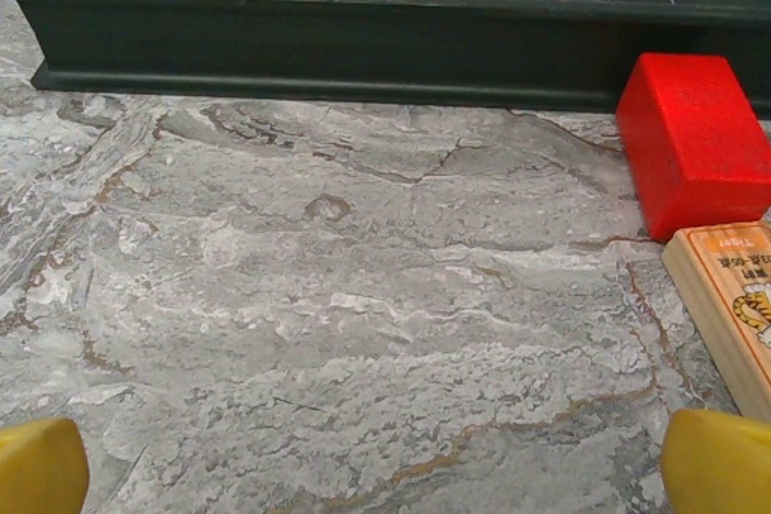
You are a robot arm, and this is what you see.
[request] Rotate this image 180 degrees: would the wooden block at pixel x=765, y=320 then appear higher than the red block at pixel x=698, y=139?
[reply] yes
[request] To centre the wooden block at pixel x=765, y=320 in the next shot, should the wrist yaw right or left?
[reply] right
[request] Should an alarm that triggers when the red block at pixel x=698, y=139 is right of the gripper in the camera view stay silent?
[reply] no
